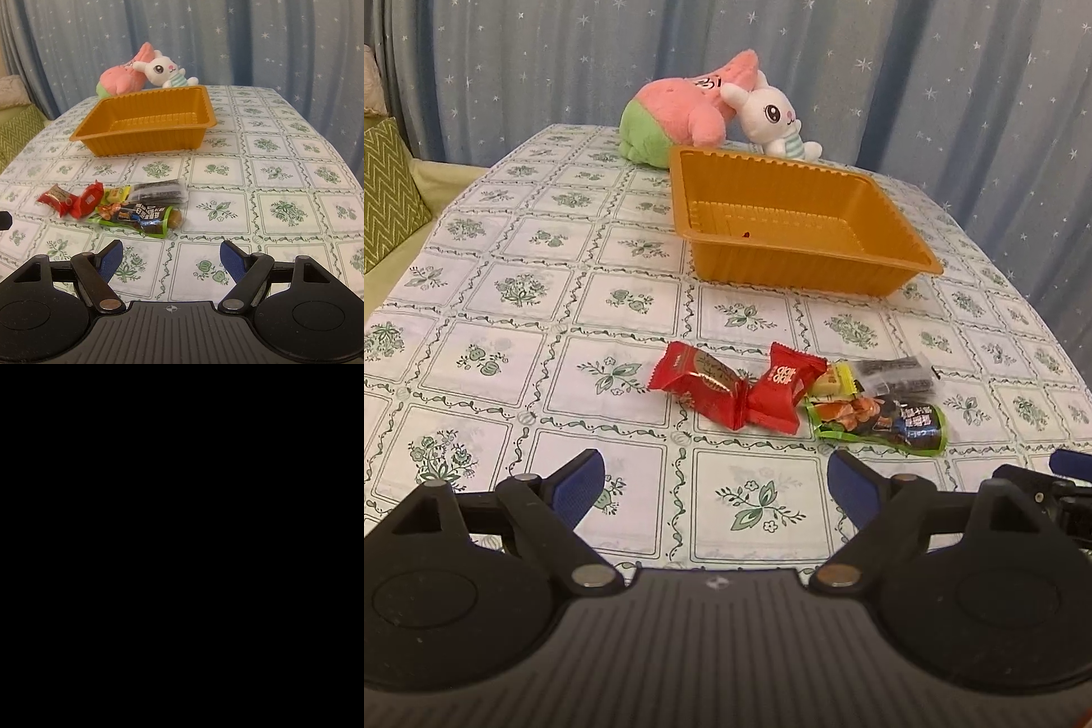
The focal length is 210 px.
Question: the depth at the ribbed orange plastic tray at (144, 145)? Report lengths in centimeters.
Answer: The ribbed orange plastic tray at (144, 145) appears at a camera distance of 38.5 centimeters.

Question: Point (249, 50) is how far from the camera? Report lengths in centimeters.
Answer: Point (249, 50) sits 69.9 centimeters from the camera.

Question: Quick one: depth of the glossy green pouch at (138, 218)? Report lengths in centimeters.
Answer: The distance from the camera to the glossy green pouch at (138, 218) is 25.2 centimeters.

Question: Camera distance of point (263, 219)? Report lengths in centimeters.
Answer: The distance between the lens and point (263, 219) is 25.4 centimeters.

